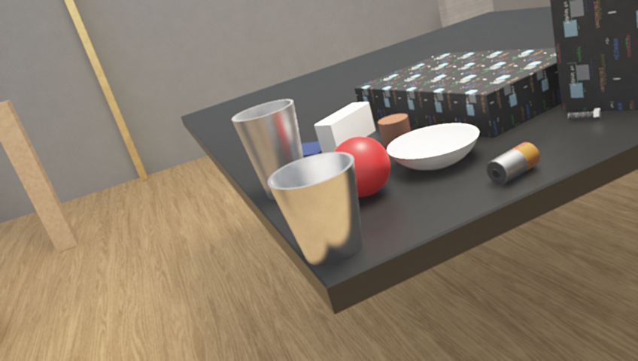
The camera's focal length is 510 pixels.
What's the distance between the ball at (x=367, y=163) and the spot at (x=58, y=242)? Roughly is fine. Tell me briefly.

2.36 m

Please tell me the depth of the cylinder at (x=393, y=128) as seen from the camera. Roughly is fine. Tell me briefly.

0.69 m from the camera.

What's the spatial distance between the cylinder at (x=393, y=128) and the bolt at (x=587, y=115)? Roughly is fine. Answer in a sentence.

They're about 0.23 m apart.

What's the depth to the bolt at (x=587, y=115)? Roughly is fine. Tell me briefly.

0.60 m from the camera.

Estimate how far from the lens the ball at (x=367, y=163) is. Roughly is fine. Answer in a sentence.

The camera is 0.53 m from the ball at (x=367, y=163).

